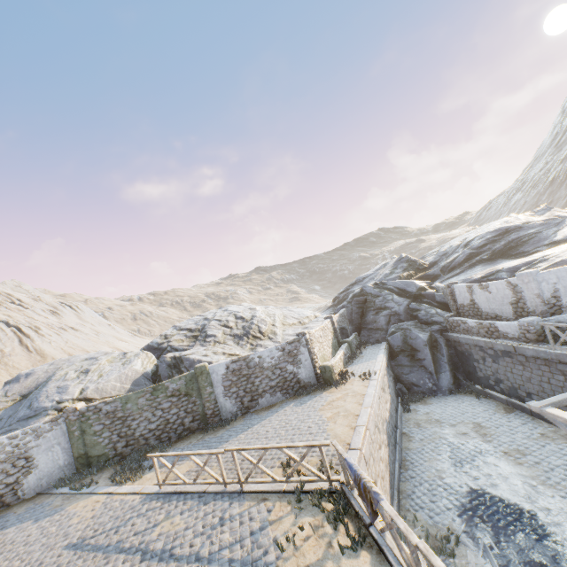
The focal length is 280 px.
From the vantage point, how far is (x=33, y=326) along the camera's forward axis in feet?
137

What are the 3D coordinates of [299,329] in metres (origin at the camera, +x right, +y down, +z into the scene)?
(1.44, 4.01, 24.91)

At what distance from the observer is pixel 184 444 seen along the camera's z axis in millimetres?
13578

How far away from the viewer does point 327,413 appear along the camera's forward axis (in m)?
12.3

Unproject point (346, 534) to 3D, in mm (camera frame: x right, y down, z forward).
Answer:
(1328, 5264, 5941)

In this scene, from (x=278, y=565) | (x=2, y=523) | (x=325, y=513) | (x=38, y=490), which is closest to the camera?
(x=278, y=565)

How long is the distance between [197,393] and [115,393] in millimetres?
5377

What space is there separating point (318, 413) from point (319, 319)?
15.7 m

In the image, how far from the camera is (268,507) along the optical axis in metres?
7.53

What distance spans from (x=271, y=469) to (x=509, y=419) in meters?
12.0

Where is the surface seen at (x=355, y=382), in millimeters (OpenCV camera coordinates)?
(3842, 5257, 15086)

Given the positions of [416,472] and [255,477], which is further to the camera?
[416,472]

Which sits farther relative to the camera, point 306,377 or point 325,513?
point 306,377

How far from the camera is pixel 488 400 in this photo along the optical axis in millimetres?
15828

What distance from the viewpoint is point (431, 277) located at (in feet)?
91.7

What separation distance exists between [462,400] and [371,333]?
26.4ft

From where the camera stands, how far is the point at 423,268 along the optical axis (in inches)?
1219

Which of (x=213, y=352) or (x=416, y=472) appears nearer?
(x=416, y=472)

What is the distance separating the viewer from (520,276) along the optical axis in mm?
13773

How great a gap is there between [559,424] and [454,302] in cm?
1197

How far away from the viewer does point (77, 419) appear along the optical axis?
13727 millimetres

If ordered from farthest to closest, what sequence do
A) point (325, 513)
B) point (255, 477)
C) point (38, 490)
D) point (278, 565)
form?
1. point (38, 490)
2. point (255, 477)
3. point (325, 513)
4. point (278, 565)

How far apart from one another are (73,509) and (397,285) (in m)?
23.4
